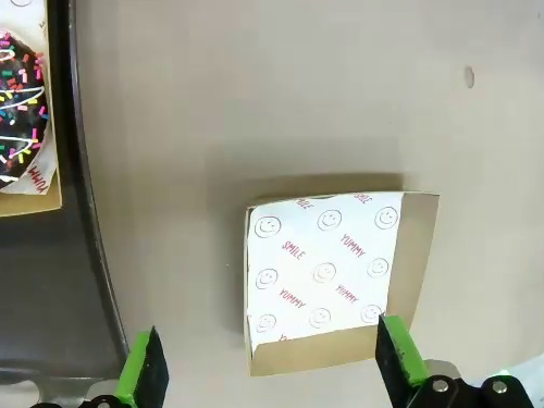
Prompt: Could you estimate how far the point at x=132, y=40 is from the camera?
Response: I'd estimate 20.0 cm.

Prompt: If I drew a straight line from the point at x=34, y=281 to the point at x=292, y=121, how long would it be?
Response: I get 21.0 cm.

Prompt: Tell me the distance from the viewpoint to the point at x=250, y=14.
Response: Somewhere near 20.8 cm.

